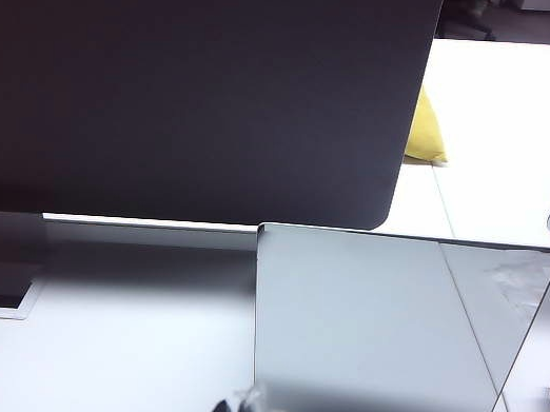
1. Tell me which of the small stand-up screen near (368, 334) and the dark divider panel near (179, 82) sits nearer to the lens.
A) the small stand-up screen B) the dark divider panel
A
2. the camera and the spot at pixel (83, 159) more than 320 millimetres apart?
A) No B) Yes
B
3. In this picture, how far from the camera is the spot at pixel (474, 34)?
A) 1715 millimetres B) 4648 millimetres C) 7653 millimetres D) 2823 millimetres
D
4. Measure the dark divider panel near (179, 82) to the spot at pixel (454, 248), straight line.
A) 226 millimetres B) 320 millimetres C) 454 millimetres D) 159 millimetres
B
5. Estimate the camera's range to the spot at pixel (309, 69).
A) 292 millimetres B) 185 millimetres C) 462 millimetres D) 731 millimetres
C
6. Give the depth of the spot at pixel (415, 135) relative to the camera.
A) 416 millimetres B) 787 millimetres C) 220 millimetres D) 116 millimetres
B
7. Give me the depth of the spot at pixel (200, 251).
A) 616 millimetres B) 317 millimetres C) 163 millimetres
A
